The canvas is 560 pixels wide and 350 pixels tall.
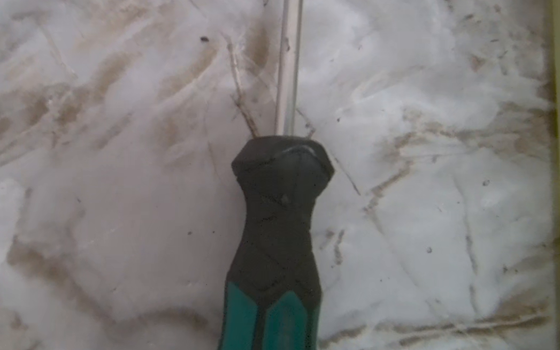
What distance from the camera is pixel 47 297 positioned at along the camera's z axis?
10.2 cm

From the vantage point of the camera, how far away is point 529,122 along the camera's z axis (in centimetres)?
14.8

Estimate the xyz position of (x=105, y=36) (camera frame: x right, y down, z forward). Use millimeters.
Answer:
(-59, -44, 112)

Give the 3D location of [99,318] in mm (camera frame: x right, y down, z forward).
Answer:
(-59, 44, 106)

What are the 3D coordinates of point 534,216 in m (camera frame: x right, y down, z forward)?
(0.082, 0.013, 0.146)

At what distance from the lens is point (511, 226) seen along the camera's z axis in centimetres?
14.4

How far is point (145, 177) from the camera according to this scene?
113mm

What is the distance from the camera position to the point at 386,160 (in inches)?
5.29

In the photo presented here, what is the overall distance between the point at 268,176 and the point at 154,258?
1.82 inches

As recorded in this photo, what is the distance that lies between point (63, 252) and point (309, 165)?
3.21 inches

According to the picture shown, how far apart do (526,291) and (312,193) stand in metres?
0.087

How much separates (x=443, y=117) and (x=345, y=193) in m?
0.041

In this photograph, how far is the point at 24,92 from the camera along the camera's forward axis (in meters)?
0.104

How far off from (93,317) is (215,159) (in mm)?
63

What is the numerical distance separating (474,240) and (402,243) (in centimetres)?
2.4

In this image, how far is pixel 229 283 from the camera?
0.326ft

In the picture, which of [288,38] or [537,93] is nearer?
[288,38]

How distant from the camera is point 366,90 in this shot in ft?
0.440

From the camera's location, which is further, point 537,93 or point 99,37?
point 537,93

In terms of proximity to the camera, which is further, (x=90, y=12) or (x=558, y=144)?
(x=558, y=144)

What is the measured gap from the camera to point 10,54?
0.340ft
